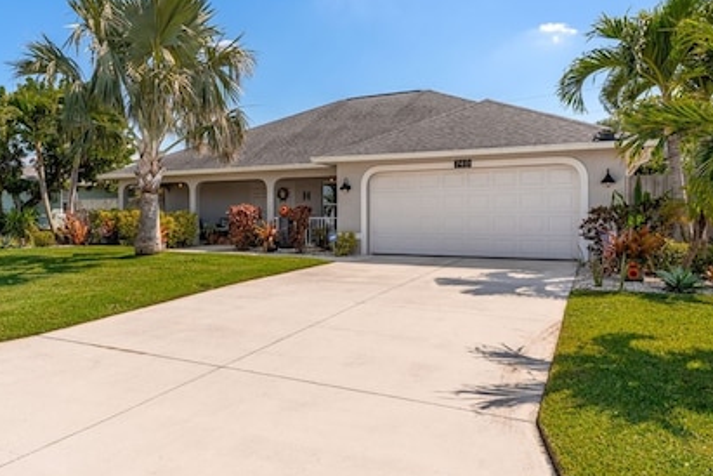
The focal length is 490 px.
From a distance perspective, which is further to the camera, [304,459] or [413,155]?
[413,155]

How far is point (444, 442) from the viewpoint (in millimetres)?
3259

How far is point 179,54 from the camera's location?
11.9m

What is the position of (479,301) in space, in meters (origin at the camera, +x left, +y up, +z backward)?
(-1.85, -0.96, -7.69)

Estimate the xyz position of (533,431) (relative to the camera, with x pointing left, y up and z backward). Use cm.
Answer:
(-119, -131, -347)

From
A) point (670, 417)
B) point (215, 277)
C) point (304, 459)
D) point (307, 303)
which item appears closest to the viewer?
point (304, 459)

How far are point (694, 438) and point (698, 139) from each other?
10.9 ft

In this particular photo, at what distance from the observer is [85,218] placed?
1774 centimetres

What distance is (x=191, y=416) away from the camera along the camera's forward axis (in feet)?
11.6

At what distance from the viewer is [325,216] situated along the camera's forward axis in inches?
689

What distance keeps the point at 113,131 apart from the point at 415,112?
1036 centimetres

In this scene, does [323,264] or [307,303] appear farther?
[323,264]

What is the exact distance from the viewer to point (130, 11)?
37.3 ft

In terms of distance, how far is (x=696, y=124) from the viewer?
4.75 metres

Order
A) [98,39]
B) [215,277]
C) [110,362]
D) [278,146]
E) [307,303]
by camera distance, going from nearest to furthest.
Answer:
[110,362], [307,303], [215,277], [98,39], [278,146]

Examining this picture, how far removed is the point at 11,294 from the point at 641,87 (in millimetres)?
12523

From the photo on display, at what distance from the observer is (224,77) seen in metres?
12.6

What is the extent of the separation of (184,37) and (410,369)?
35.5 ft

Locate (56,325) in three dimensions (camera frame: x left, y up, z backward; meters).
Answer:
(3.78, -1.10, -5.94)

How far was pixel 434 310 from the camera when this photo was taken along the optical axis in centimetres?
708

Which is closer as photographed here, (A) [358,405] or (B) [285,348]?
(A) [358,405]

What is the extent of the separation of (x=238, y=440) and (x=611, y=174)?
11.3 meters

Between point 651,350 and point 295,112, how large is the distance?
18092 millimetres
